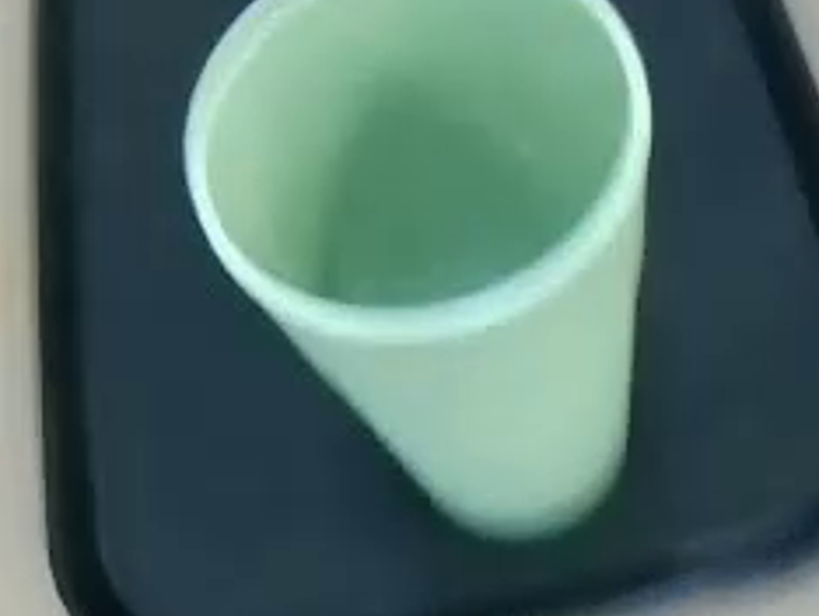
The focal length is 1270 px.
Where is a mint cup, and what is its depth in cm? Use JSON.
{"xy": [421, 117], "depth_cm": 28.7}
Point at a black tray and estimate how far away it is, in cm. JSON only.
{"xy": [243, 537], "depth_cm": 37.1}
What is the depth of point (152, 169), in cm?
43.1
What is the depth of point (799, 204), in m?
0.390
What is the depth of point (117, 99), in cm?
44.5
